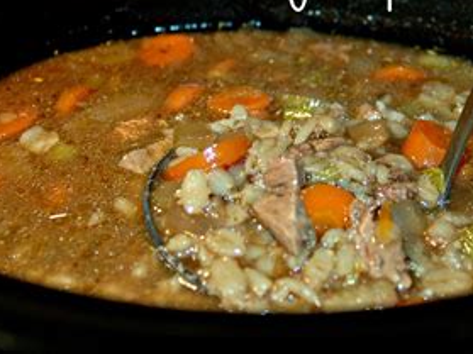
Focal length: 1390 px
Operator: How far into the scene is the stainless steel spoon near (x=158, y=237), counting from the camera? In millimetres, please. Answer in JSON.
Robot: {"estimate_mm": 541}
